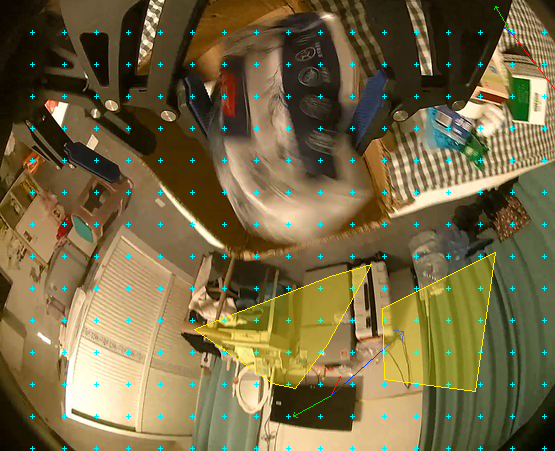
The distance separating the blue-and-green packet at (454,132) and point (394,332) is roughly 1.49 meters.
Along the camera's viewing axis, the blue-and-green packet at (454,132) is 0.21 meters out.
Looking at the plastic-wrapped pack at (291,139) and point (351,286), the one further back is point (351,286).
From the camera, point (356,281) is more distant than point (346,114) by 1.40 meters.
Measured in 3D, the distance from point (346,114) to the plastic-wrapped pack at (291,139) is 0.03 meters.
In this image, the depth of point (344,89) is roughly 0.10 meters.
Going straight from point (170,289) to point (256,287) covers 0.98 meters.
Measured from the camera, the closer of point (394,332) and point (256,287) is point (394,332).
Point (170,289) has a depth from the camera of 1.94 meters.
